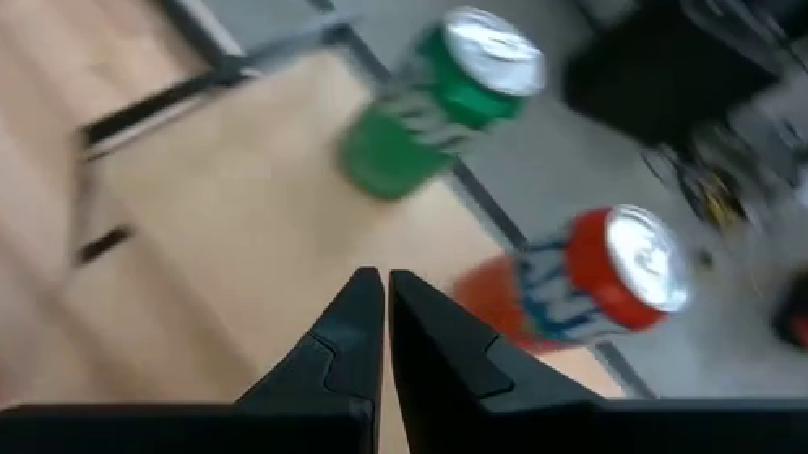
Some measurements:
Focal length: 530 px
### Ignore everything else; how wide is the green can located at (438, 104), in millimetres? Leave out the unit.
54

### How long do you think the green can located at (438, 104) is, in millimetres? Leave out the unit.
129

### Estimate the distance that separates the shelf located at (236, 197) and the red can located at (593, 284). Answer in millimetres. Leave out the unit.
195

### Give the depth of the shelf located at (236, 197) relative to the camera. Answer in millimetres. Leave out the unit.
307

